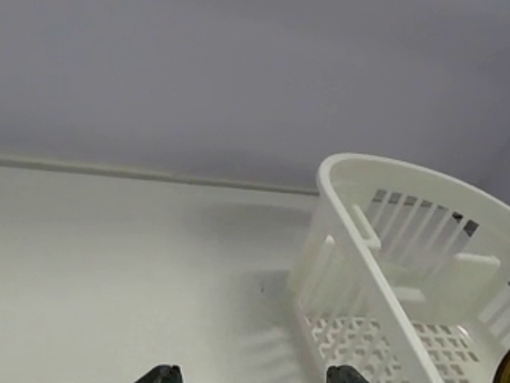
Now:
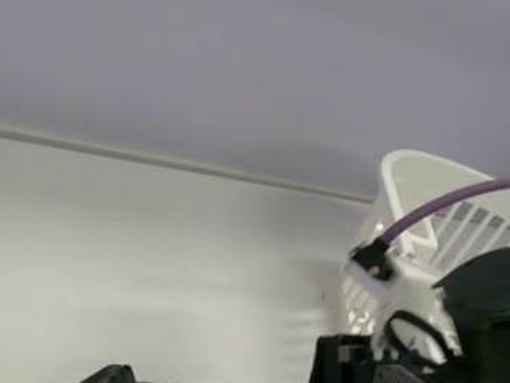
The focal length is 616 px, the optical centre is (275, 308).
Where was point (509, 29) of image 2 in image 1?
[433, 27]
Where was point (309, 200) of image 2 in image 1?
[258, 209]
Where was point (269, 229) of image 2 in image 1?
[220, 242]
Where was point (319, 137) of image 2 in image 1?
[261, 147]
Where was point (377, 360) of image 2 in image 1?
moved
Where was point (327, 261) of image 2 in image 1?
[280, 267]
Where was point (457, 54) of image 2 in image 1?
[386, 55]
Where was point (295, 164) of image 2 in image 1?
[240, 175]
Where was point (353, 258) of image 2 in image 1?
moved
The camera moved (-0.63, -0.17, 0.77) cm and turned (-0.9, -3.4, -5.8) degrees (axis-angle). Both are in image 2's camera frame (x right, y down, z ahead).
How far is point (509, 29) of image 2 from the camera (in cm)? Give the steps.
Same point in image 1: (433, 27)
Lens distortion: small
Without the rotation = (433, 27) rotated by (0.9, 3.4, 5.8) degrees = (503, 30)
Parallax in x = 503 - 509 = -6 px, too small to triangulate
Estimated depth ≈ 74.8 cm
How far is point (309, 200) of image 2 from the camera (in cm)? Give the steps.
Same point in image 1: (258, 209)
Lens distortion: small
Without the rotation = (258, 209) rotated by (0.9, 3.4, 5.8) degrees = (305, 200)
Parallax in x = 305 - 309 = -4 px, too small to triangulate
Estimated depth ≈ 81.0 cm
